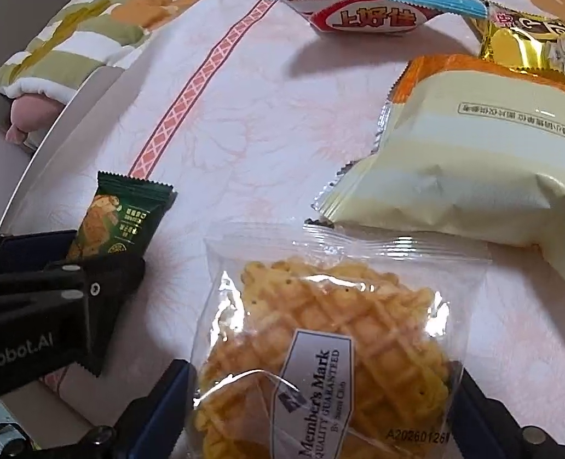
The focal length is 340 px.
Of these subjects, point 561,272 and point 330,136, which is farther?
point 330,136

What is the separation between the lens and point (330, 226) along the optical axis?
0.138 metres

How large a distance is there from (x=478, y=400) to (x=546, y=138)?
0.082 meters

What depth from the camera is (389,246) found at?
0.127m

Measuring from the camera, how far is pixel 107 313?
0.139m

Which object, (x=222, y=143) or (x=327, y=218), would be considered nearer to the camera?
(x=327, y=218)

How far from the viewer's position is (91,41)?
55.9 centimetres

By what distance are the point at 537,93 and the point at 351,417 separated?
0.396 ft

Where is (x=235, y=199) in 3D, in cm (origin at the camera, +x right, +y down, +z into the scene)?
(-2.2, -1.4, 15.6)

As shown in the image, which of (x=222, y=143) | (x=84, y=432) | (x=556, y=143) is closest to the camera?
(x=556, y=143)

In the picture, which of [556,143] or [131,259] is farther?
[131,259]

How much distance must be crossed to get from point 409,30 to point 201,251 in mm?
182

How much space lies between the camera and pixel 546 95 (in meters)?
0.081

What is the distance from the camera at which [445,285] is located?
0.115 meters

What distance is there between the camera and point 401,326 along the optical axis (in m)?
0.094

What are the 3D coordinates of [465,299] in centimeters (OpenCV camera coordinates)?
(6.9, 2.5, 11.2)

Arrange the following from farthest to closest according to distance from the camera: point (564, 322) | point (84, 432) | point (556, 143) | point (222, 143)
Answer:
point (222, 143) > point (84, 432) > point (564, 322) > point (556, 143)

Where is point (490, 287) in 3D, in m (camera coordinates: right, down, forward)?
(0.081, 0.021, 0.112)

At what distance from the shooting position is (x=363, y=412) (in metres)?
0.084

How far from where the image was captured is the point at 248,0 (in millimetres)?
251

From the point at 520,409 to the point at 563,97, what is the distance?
116 millimetres

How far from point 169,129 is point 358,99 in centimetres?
10.9

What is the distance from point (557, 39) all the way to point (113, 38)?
75.4 cm
